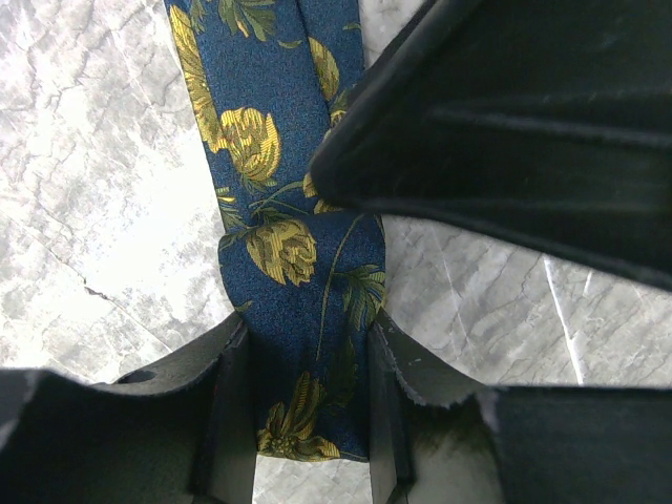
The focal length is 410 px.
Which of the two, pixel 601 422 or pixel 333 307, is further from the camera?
pixel 333 307

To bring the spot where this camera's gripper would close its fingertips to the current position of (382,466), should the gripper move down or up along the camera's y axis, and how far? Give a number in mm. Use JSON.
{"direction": "down", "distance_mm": 26}

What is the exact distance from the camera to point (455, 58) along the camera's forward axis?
0.063m

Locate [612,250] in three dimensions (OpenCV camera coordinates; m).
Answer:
(0.046, -0.001, 0.067)

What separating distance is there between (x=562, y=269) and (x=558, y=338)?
3.2 cm

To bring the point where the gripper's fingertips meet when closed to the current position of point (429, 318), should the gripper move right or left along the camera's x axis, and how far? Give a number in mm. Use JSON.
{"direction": "right", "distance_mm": 45}

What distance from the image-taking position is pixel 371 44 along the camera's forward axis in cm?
14.1

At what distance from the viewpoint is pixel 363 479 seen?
186 millimetres

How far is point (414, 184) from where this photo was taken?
8.1 cm

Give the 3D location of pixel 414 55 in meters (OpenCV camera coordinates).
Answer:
(0.012, -0.031, 0.064)

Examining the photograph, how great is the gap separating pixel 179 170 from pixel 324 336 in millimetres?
79

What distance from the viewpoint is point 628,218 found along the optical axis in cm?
6.6

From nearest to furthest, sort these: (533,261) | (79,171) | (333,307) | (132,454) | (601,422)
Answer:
(601,422) → (132,454) → (333,307) → (79,171) → (533,261)

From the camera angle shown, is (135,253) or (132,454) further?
(135,253)

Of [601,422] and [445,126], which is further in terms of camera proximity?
[445,126]

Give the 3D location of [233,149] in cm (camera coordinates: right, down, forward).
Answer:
(-3.3, -3.4, 13.4)

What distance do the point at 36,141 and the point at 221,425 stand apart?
0.400ft

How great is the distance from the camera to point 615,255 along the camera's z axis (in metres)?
0.067

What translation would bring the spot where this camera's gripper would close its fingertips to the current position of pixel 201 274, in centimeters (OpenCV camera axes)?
(-4.5, -1.0, 0.6)

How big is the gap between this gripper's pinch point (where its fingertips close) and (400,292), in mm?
36

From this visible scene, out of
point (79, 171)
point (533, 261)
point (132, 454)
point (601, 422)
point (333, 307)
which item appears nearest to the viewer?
point (601, 422)

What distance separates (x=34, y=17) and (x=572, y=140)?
0.521ft

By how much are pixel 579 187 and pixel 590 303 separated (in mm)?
130

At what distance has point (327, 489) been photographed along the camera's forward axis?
18.6 cm

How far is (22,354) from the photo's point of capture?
15.6 centimetres

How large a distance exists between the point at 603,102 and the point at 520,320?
0.427ft

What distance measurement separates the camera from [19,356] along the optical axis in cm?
15.6
